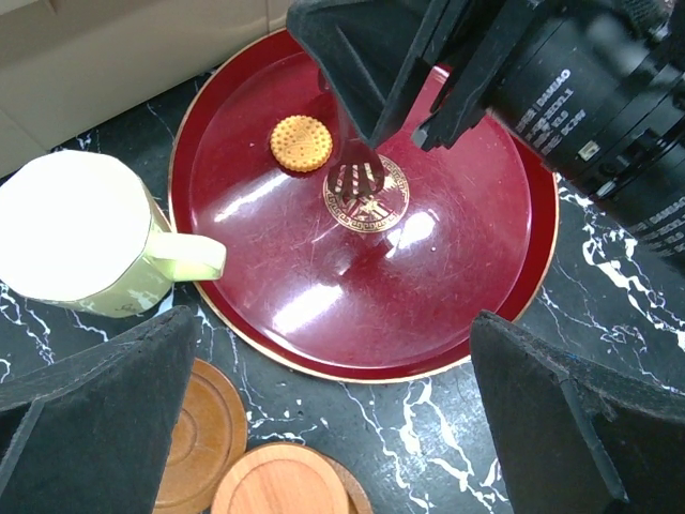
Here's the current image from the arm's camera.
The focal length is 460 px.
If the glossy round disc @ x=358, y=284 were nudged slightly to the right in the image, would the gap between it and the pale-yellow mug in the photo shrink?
no

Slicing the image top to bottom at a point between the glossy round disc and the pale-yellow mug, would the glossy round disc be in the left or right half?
right

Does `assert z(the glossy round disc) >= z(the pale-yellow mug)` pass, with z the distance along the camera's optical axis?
yes

